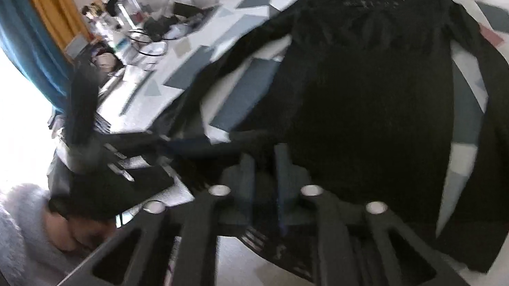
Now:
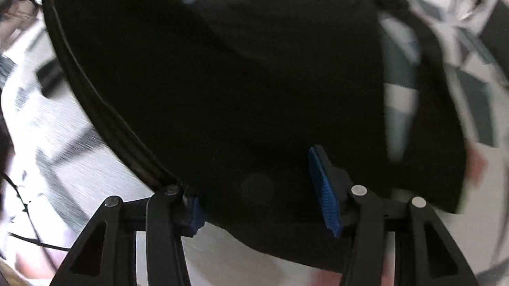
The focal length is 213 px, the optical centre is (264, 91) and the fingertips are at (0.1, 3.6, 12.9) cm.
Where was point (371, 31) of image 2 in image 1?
[442, 80]
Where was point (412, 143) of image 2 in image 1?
[458, 208]
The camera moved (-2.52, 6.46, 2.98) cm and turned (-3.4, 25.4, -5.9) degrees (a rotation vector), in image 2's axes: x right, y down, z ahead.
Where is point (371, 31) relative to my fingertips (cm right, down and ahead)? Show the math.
Same point in image 1: (442, 80)
Lens distortion: too large to triangulate
Depth by eye ≈ 22.3 cm
Right of the camera ≈ 12.7 cm
Down from the camera ≈ -7.2 cm
From the fingertips = (right, down, depth) − fingertips = (12.7, -7.2, 22.3) − (0.1, 3.6, 12.9) = (12.6, -10.8, 9.4) cm
Between the fingers? no
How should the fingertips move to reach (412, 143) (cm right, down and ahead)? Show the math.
Same point in image 1: (458, 208)
Lens distortion: too large to triangulate
Depth by eye ≈ 14.0 cm
Right of the camera ≈ 12.2 cm
Down from the camera ≈ 4.3 cm
From the fingertips = (right, down, depth) − fingertips = (12.2, 4.3, 14.0) − (0.1, 3.6, 12.9) = (12.1, 0.7, 1.1) cm
Between the fingers? no
